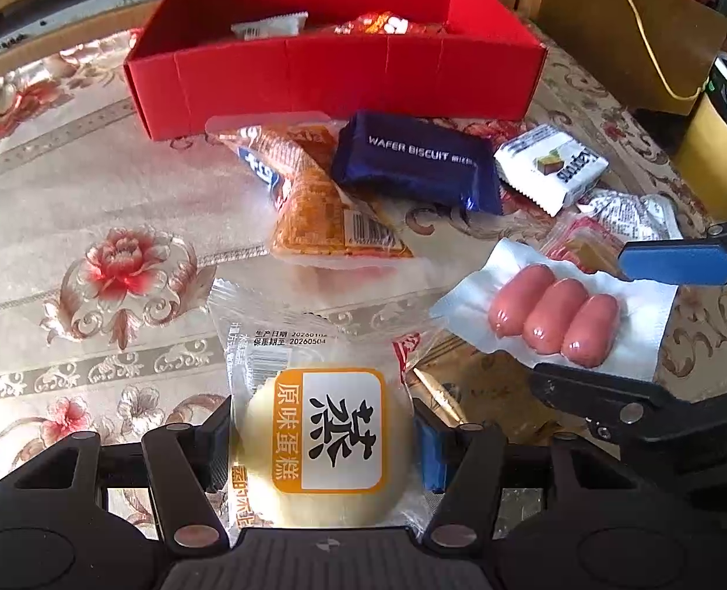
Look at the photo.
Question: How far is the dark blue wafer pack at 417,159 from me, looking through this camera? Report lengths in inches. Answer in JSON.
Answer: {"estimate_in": 10.1}

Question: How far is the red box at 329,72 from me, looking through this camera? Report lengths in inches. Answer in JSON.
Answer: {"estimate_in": 10.0}

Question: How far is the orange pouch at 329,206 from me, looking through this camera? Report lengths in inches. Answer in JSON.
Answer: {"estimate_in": 8.1}

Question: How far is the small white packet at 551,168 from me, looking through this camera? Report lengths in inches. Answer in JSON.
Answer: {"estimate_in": 10.1}

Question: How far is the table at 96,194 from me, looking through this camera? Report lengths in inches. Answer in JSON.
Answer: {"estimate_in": 9.6}

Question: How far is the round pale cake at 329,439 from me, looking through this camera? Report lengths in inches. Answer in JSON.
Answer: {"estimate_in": 4.4}

